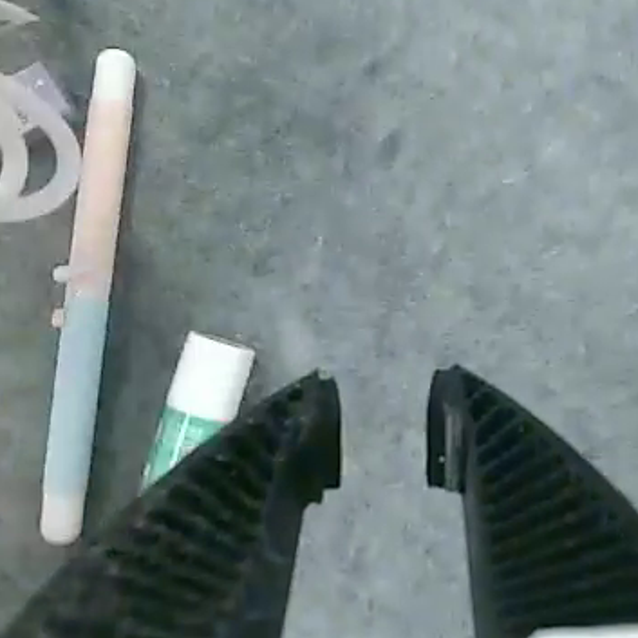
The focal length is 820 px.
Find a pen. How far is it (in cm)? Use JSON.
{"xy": [82, 291], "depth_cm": 23.2}
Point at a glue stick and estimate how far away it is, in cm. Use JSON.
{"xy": [197, 400], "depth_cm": 22.7}
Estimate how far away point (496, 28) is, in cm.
25.1
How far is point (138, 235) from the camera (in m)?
0.242
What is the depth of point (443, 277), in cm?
24.7
